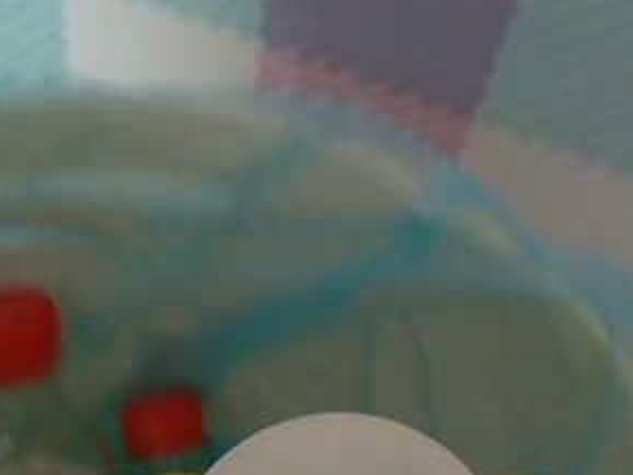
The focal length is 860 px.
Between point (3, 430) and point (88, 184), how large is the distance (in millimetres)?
88

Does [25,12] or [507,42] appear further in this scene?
[25,12]

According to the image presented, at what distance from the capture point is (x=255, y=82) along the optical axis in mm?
344

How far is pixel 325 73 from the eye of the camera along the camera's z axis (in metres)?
0.328

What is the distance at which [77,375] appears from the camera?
0.289 metres

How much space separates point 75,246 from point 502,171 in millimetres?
162

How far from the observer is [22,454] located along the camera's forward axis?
28.1 cm

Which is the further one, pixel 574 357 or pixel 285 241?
pixel 285 241

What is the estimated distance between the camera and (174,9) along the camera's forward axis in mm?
332

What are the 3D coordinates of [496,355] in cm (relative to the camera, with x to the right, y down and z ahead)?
(4.7, 3.1, 22.6)

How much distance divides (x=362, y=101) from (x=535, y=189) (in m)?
0.075

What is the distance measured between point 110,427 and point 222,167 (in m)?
0.120

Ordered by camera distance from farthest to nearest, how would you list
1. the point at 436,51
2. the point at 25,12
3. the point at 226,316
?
the point at 25,12 > the point at 436,51 > the point at 226,316

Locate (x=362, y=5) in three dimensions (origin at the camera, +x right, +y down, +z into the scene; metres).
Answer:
(0.016, -0.082, 0.300)

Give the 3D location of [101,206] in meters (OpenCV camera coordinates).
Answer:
(-0.063, -0.009, 0.255)

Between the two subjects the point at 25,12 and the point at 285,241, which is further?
the point at 25,12

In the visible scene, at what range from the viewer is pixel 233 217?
25.1 centimetres

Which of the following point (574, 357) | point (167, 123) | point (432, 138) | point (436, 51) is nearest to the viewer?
point (574, 357)

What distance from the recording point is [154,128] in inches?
9.30

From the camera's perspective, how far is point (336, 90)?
13.07 inches

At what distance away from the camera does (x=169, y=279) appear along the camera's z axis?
10.82 inches

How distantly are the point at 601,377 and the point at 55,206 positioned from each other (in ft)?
0.516

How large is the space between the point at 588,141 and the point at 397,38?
0.078 m
